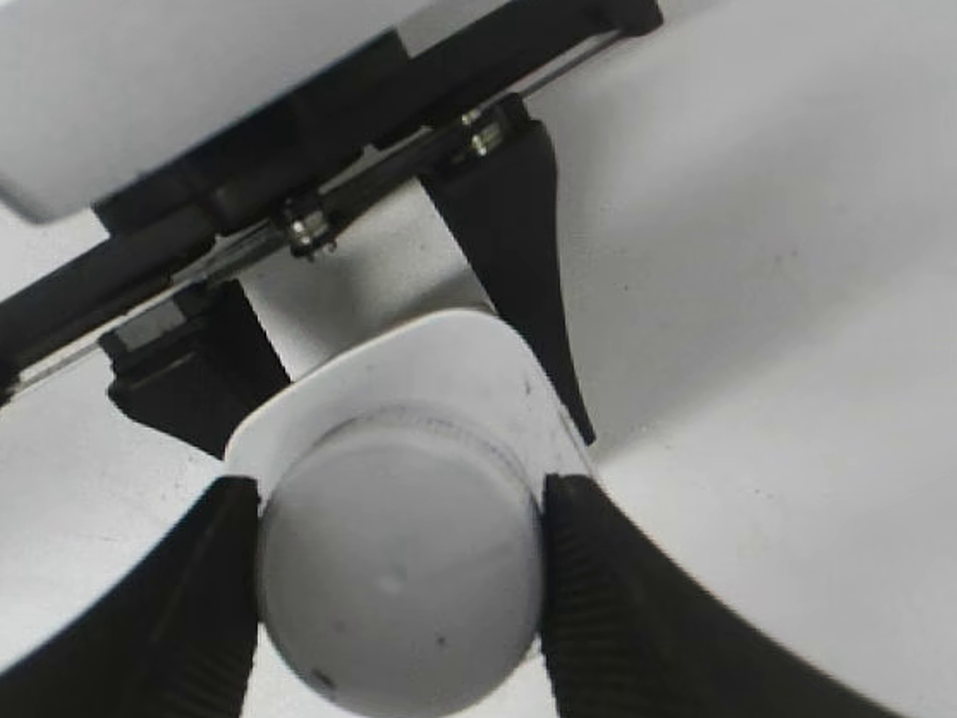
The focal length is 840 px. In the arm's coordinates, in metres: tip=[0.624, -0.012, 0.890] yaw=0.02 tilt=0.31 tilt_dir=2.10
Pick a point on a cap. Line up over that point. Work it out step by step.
Cap: at (397, 590)
Spot straight below the gripper: (403, 538)
Gap right in the image ≈ 0.001 m
Gap up in the image ≈ 0.001 m
Image right, in the arm's axes = (cos(yaw), sin(yaw)) = (cos(0.02), sin(0.02)) = (1.000, 0.020)
Image up, in the arm's axes = (-sin(yaw), cos(yaw)) = (-0.020, 1.000)
Move = gap right × image right + gap up × image up = 0.001 × (1.000, 0.020) + 0.001 × (-0.020, 1.000) = (0.001, 0.001) m
New position = tip + move = (0.624, -0.012) + (0.001, 0.001) = (0.625, -0.011) m
Distance to move = √(0.001² + 0.001²) = 0.001 m
Lined up before the move (within 0.02 m)? 0.001 < 0.02, so yes
